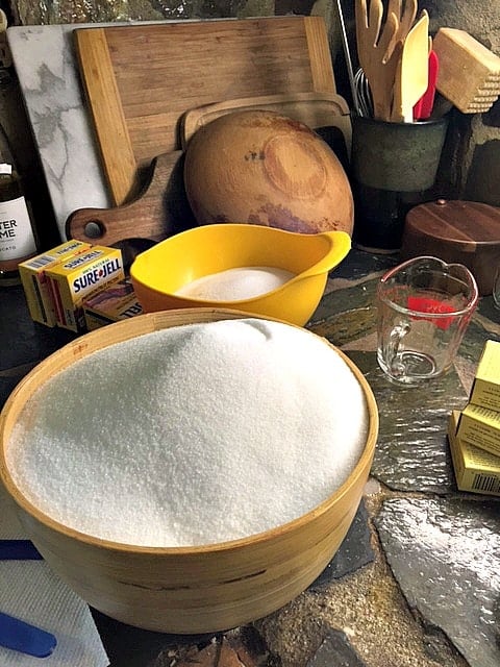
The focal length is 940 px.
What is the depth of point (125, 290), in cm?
105.7
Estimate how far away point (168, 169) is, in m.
1.185
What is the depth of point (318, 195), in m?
1.147
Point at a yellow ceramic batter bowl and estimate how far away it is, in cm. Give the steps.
Position in the image: (241, 254)
Opposite edges: (130, 271), (343, 258)
Apparent size = sqrt((343 - 130)^2 + (271 - 258)^2) = 213 px
True size ≈ 23.1 cm
Depth = focal length * true size / apparent size = 940 * 23.1 / 213 = 101.9 cm
